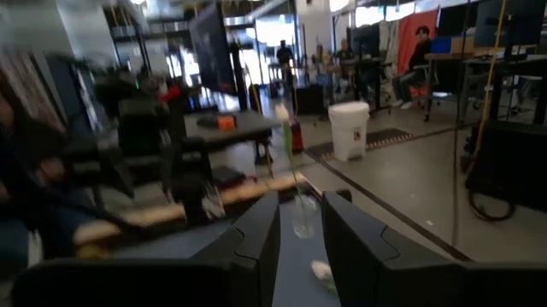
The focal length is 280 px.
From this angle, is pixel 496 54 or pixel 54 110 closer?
pixel 496 54

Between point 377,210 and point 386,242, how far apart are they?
2356 mm

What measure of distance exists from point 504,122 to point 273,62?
12.885ft

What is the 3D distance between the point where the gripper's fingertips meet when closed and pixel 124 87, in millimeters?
408

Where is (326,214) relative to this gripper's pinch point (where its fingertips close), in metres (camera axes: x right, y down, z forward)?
(0.007, 0.002, -0.013)

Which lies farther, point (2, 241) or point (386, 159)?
point (386, 159)

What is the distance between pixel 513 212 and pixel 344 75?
3.432m

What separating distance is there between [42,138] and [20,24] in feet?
14.993

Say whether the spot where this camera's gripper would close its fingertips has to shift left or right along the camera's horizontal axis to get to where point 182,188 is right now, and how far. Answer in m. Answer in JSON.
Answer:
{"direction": "left", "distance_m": 0.268}

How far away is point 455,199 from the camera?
7.415 feet

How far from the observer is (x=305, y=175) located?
298.7 cm

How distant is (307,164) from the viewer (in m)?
3.248

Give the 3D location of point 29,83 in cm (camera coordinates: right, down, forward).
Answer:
(-369.5, -107.2, 413.5)

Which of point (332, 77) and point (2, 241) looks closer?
point (2, 241)

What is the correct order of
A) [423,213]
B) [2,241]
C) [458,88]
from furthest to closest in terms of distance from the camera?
[458,88], [423,213], [2,241]

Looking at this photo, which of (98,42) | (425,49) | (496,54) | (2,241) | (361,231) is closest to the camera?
(361,231)

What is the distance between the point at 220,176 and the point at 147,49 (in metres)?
3.637

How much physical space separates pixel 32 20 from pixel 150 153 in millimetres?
5826

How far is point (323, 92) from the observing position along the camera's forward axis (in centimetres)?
501.3

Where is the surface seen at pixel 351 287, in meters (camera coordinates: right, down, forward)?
(0.021, 0.037, 0.076)

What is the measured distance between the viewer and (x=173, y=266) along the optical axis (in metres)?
0.035

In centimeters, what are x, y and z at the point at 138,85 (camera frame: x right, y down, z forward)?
(-21.7, -11.1, 44.0)

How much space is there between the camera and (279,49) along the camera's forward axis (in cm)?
530.9

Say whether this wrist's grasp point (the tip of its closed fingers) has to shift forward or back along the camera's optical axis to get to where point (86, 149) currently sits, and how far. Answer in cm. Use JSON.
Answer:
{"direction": "forward", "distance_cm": 25.4}

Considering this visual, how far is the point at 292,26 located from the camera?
5.277m

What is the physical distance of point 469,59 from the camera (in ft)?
9.902

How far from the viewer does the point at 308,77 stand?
17.631ft
